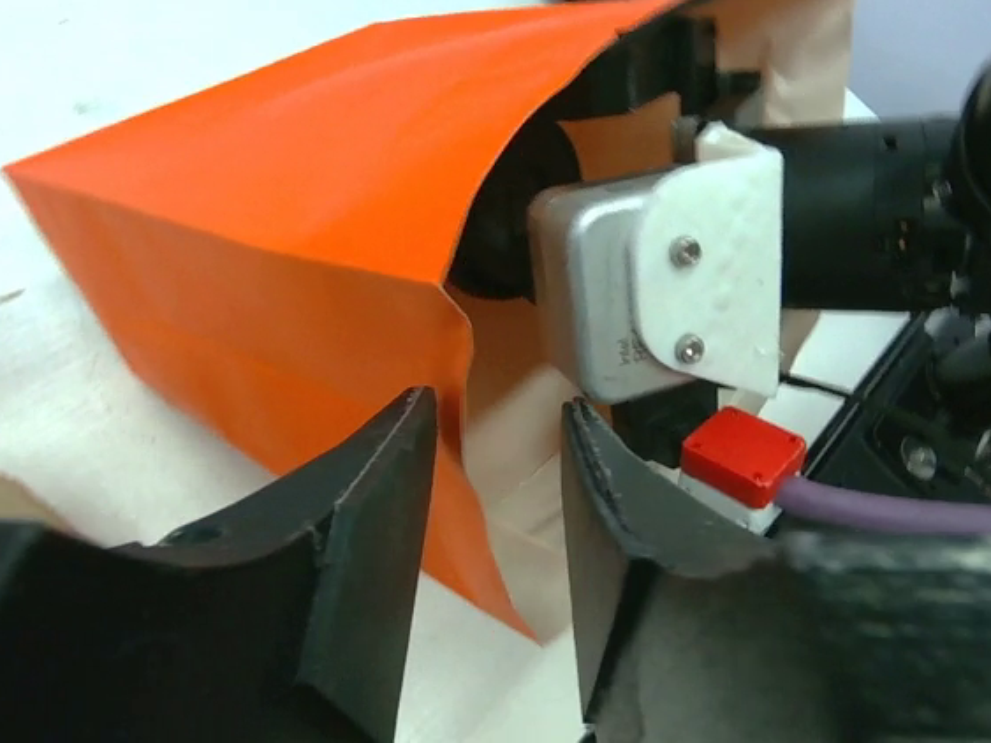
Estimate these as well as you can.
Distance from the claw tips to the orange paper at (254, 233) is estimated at 8 cm.
